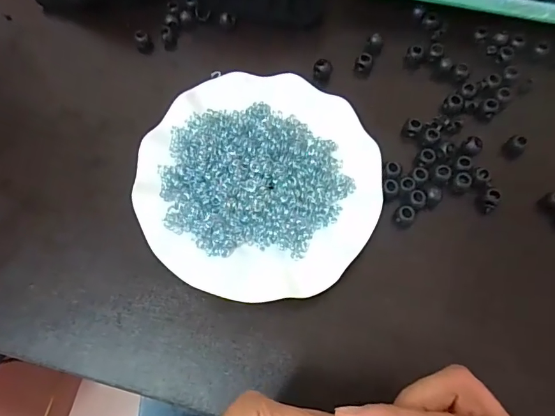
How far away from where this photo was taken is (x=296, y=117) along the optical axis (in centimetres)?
35.9

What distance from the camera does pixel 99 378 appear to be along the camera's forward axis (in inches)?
11.80

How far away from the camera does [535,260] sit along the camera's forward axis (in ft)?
1.14

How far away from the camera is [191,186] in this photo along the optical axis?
329mm

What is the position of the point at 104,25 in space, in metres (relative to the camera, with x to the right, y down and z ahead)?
(-0.161, -0.170, 0.399)

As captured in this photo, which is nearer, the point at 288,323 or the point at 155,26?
the point at 288,323

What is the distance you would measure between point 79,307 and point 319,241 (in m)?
0.19

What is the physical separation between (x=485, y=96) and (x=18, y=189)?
39.8 centimetres

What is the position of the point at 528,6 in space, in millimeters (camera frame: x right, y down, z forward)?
(212, -171, 376)

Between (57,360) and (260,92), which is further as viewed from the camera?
(260,92)

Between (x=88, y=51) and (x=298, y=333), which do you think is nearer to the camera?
(x=298, y=333)

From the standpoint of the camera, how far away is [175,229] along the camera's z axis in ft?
1.05

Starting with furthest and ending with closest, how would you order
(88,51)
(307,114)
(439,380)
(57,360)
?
1. (88,51)
2. (307,114)
3. (57,360)
4. (439,380)

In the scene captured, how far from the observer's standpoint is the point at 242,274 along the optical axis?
307 mm

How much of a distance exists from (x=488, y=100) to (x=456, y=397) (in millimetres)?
259

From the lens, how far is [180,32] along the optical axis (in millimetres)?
409

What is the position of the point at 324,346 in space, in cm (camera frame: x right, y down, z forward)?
(3.4, 10.1, 30.9)

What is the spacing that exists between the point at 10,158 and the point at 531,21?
46.1cm

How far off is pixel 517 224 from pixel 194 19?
337 millimetres

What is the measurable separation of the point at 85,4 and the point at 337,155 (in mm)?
277

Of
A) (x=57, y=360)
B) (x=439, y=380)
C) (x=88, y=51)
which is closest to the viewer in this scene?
(x=439, y=380)

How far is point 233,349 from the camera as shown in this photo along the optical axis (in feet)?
1.00

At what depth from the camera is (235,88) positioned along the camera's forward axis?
0.36m
